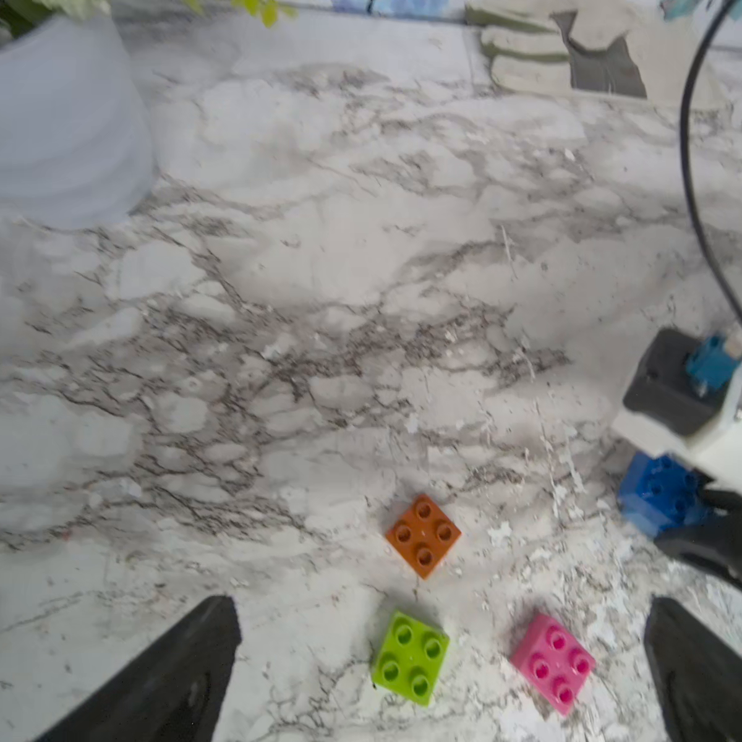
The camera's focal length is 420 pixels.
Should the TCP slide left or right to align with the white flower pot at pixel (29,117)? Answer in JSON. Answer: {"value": "left"}
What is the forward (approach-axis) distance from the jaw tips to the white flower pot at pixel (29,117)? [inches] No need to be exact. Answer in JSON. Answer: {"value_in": 6}
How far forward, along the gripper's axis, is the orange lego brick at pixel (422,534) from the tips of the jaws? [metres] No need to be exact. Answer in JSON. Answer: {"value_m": 0.11}
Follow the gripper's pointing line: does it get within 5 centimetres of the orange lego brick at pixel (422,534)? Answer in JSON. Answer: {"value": false}
